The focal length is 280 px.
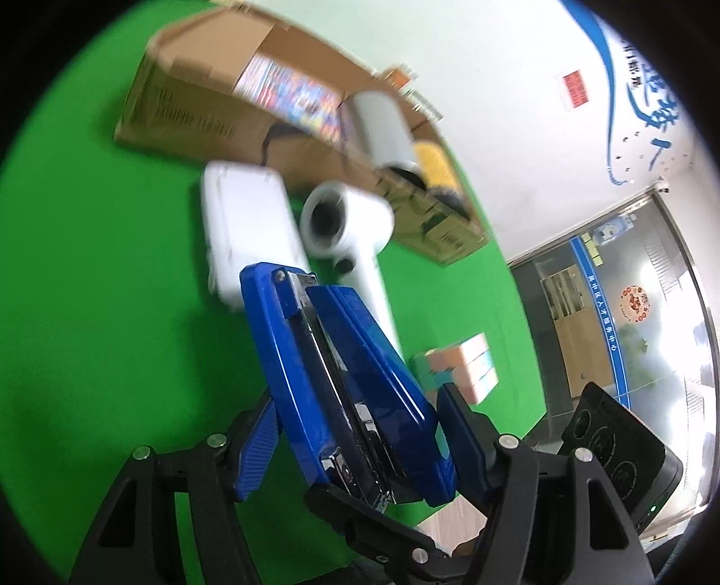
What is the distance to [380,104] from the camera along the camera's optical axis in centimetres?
24.3

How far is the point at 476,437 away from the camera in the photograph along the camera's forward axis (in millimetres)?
75

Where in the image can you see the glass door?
(630, 306)

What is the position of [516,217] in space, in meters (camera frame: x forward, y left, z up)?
(1.702, -1.129, 0.679)

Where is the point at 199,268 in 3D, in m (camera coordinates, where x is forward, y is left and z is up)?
(0.148, 0.098, 0.026)

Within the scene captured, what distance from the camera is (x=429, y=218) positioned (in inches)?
10.78

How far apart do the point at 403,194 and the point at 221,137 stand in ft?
0.534

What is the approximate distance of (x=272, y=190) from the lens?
0.177 meters

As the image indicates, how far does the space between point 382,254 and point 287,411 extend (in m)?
0.215

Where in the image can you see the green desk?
(90, 269)

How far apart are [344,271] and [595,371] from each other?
2.494 m

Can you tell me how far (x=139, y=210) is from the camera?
12.4cm

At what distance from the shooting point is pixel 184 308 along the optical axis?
5.32 inches

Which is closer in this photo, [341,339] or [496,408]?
[341,339]

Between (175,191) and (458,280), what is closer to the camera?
(175,191)

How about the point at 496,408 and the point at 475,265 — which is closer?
the point at 496,408

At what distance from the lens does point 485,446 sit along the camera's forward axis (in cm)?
7.1

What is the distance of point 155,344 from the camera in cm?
11.7

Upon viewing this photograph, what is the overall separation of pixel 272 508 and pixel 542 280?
8.795ft
